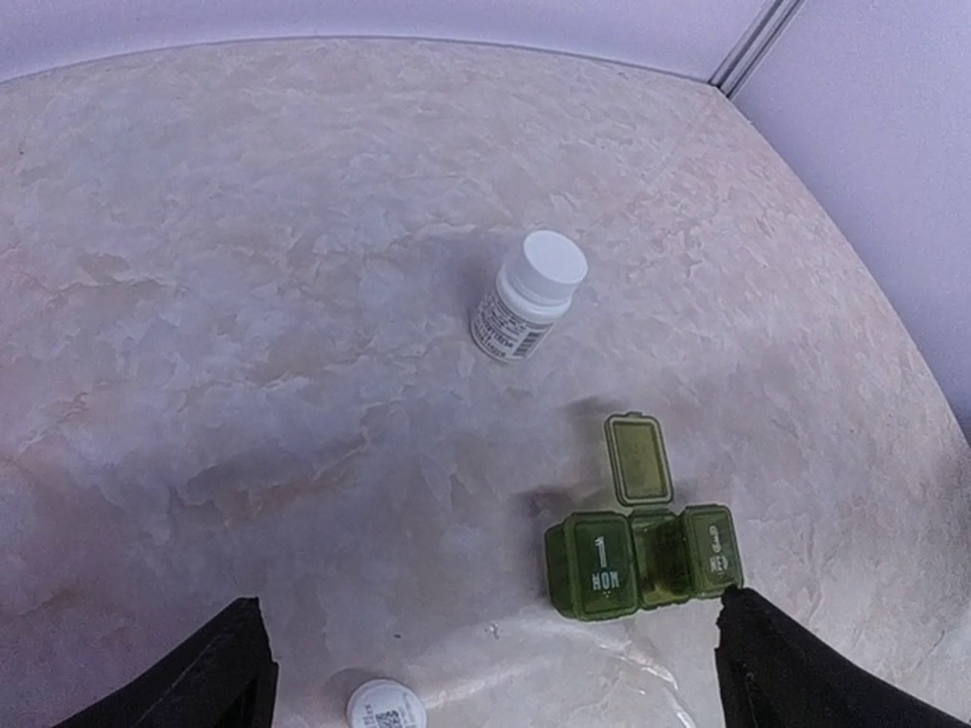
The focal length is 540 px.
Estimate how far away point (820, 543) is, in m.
0.262
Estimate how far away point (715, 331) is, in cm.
31.8
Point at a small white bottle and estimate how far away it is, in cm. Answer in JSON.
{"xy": [537, 279], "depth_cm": 20.5}
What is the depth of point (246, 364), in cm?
20.4
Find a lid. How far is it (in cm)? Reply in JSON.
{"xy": [634, 443], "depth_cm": 22.5}
